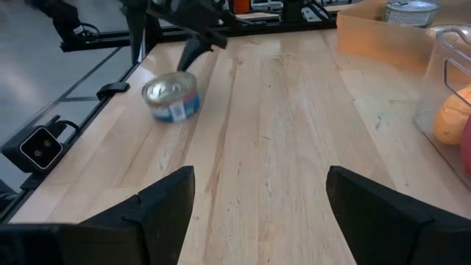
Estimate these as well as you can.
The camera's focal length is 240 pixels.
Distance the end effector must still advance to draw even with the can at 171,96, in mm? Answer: 252 mm
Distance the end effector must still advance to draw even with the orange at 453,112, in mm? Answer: 145 mm
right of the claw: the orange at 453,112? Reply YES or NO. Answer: YES
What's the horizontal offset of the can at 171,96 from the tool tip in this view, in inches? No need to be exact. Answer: left by 4 in
